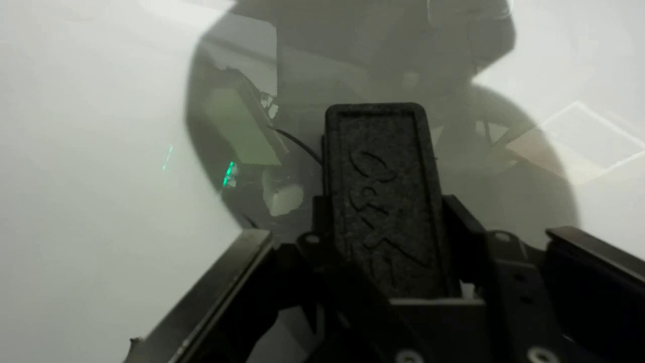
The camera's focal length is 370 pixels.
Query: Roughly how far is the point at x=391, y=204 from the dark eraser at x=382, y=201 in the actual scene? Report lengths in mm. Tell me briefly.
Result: It's about 4 mm.
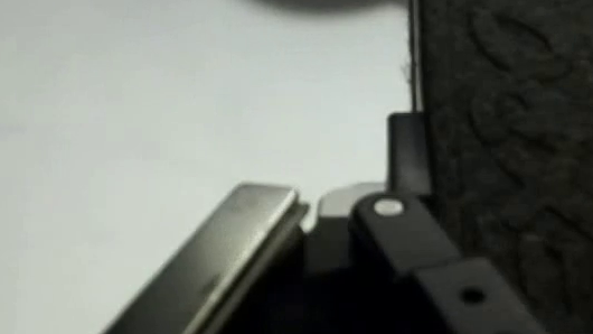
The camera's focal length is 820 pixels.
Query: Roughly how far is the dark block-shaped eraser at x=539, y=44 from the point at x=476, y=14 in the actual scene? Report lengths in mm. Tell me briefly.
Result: It's about 14 mm.
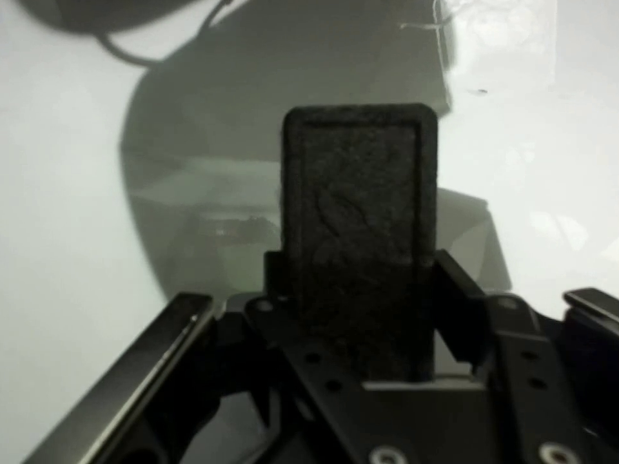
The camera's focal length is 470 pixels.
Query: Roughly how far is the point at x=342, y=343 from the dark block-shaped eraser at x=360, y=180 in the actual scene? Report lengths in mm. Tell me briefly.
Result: It's about 54 mm.
